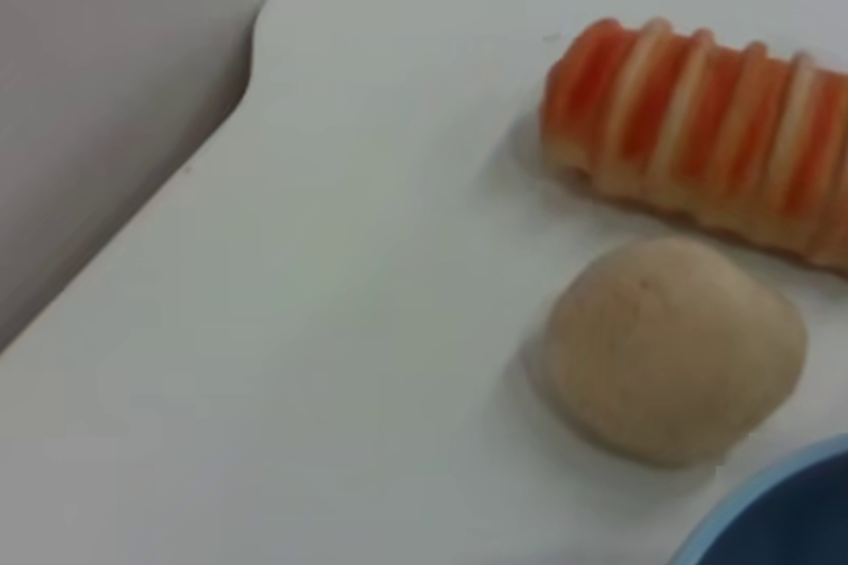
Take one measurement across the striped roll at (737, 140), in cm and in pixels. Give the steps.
Actual size: about 5.8 cm
Opposite edges: (717, 231), (760, 44)
Size in the image = sqrt((760 - 717)^2 + (231 - 44)^2) = 192 px
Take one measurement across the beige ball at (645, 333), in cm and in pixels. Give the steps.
Actual size: about 5.8 cm
Opposite edges: (577, 275), (754, 426)
Size in the image = sqrt((754 - 577)^2 + (426 - 275)^2) = 233 px
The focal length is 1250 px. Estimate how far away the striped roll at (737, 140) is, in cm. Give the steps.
Depth = focal length * actual size / size in the image = 1250 * 5.8 / 192 = 37.8 cm
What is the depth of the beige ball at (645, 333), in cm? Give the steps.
Depth = focal length * actual size / size in the image = 1250 * 5.8 / 233 = 31.1 cm
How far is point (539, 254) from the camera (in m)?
0.387
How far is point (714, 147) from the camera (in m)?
0.364
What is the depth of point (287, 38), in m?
0.461
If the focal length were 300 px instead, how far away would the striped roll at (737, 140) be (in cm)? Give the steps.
Depth = focal length * actual size / size in the image = 300 * 5.8 / 192 = 9.1 cm
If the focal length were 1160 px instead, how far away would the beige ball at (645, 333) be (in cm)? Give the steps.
Depth = focal length * actual size / size in the image = 1160 * 5.8 / 233 = 28.9 cm
